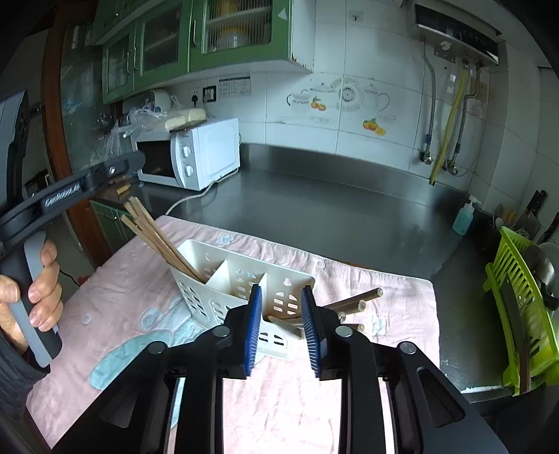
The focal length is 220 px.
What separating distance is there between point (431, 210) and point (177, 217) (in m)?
1.01

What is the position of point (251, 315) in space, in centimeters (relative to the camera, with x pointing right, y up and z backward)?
(-1.3, -3.6, -9.4)

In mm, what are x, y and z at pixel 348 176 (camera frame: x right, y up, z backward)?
(305, 269, -882)

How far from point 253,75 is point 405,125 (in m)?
0.69

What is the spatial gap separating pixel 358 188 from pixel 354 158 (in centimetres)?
13.0

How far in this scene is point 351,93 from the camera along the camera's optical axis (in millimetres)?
688

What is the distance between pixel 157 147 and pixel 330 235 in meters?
0.75

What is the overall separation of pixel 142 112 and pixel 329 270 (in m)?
0.96

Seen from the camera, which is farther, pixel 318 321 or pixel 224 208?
pixel 224 208

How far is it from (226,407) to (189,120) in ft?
3.33

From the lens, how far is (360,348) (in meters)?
0.07

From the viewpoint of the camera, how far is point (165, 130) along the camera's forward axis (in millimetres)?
689

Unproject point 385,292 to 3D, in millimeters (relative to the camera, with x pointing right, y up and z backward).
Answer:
(227, -116, -406)

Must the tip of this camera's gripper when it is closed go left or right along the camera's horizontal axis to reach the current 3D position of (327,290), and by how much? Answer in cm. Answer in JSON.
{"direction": "right", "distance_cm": 9.5}

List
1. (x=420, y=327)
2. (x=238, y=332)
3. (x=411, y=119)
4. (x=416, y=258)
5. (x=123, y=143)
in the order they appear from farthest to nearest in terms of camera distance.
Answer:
1. (x=123, y=143)
2. (x=411, y=119)
3. (x=416, y=258)
4. (x=420, y=327)
5. (x=238, y=332)

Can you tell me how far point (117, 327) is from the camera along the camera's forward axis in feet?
1.00

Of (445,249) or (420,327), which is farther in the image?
(445,249)

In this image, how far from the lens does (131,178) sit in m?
0.92

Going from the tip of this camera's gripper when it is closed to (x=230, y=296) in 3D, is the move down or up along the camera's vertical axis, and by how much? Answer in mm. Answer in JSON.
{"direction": "down", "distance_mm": 29}

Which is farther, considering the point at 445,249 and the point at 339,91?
the point at 339,91

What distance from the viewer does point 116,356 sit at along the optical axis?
257 millimetres

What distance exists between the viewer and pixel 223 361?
68 mm

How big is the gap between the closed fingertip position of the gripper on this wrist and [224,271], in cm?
18.5

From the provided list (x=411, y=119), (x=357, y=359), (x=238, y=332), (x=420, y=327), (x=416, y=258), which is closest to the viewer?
(x=357, y=359)

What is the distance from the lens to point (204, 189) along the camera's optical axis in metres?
0.80

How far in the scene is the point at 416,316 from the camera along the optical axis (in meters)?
0.35

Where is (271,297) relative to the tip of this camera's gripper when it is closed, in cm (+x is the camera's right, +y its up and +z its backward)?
(-1.1, -4.8, -16.6)
